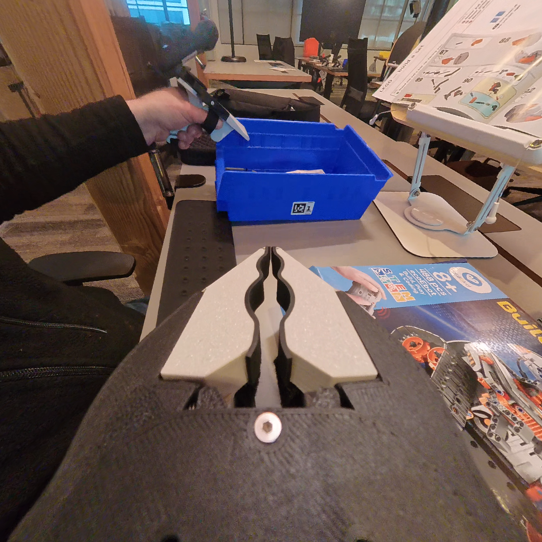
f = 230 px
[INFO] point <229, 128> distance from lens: 45 cm
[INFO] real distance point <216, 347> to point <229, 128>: 50 cm
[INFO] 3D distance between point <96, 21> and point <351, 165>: 63 cm
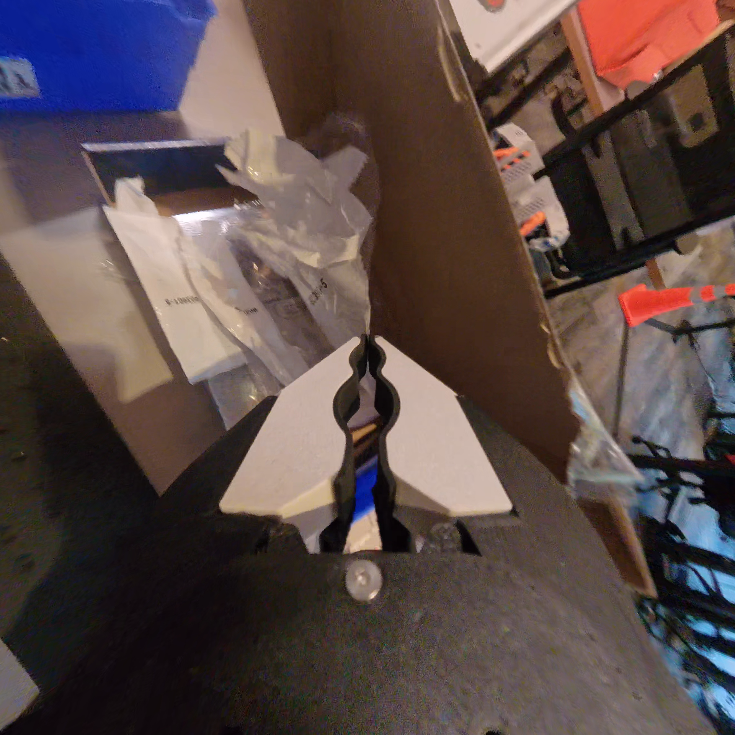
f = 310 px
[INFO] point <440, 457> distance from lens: 8 cm
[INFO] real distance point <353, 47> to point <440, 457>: 18 cm
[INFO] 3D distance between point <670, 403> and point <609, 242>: 276 cm
